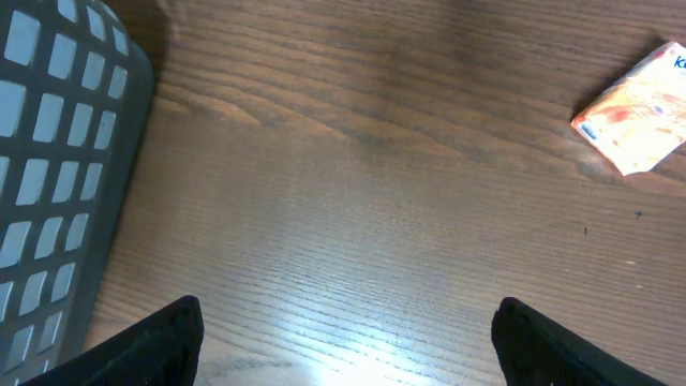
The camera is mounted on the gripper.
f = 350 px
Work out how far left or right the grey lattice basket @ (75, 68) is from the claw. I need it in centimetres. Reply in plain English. About 15.5 centimeters to the left, I think.
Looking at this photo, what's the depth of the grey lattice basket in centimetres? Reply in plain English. The camera is 19.8 centimeters from the grey lattice basket.
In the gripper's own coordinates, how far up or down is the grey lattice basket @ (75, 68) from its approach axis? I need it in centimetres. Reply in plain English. The up/down move of the end effector in its own frame that lines it up with the grey lattice basket @ (75, 68) is 5.0 centimeters up.
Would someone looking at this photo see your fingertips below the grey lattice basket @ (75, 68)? Yes.
